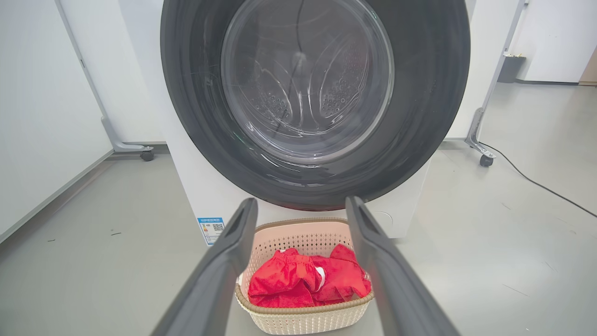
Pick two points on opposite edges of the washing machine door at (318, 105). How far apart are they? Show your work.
Actual size ≈ 46.8 cm
Edges: (173, 105), (459, 105)
Size in the image = 459 - 173 = 286 px
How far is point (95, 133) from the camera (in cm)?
105.5
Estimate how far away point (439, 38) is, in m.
0.29
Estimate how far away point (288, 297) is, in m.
0.47
